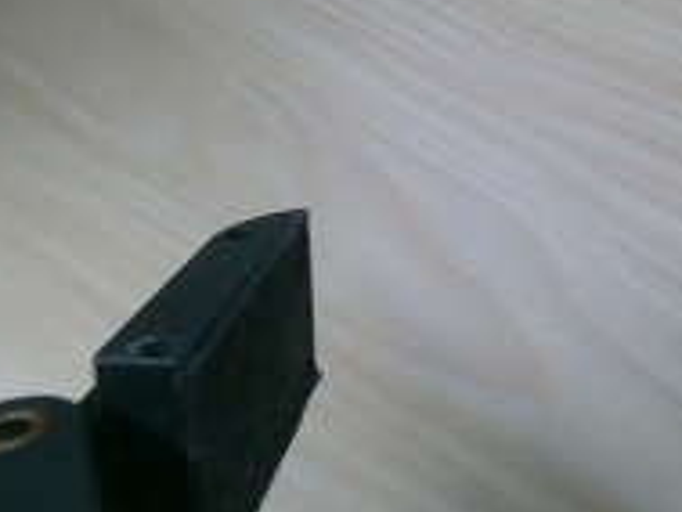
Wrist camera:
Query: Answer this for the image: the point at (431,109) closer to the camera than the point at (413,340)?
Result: nope
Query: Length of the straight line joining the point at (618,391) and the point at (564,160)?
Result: around 55 millimetres
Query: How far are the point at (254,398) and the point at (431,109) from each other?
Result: around 118 millimetres
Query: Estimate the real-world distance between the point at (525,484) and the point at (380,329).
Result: around 42 millimetres
